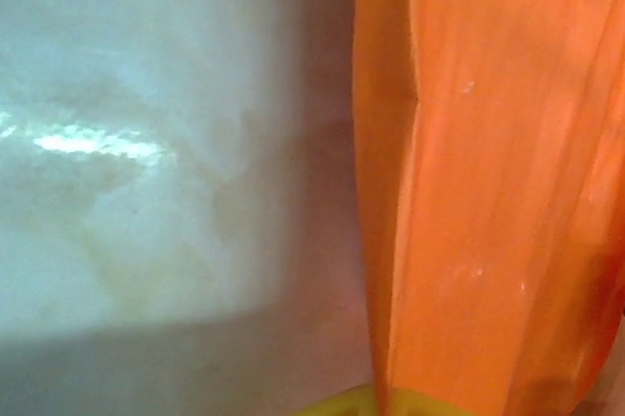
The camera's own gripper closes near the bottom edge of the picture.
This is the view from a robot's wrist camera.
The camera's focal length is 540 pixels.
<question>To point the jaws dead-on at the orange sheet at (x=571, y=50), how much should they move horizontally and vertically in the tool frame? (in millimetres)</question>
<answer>Shift 49 millimetres right and 50 millimetres up.</answer>
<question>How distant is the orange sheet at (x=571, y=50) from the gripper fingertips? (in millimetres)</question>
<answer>Something like 104 millimetres.</answer>
